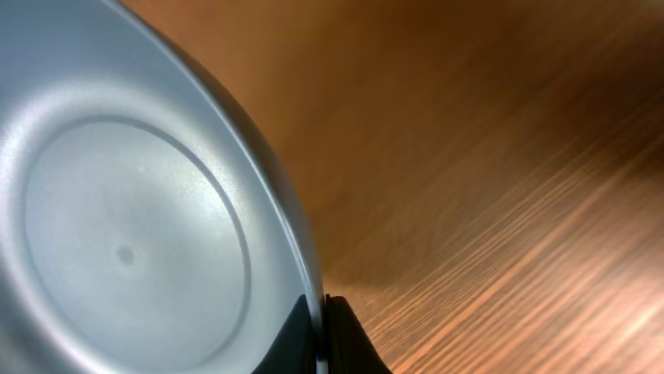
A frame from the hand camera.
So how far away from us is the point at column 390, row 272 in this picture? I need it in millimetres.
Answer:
235 mm
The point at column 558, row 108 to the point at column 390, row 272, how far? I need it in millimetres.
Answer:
157 mm
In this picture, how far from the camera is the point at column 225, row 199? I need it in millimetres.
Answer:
124 mm
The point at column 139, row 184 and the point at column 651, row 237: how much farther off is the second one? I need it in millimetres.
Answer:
76 mm
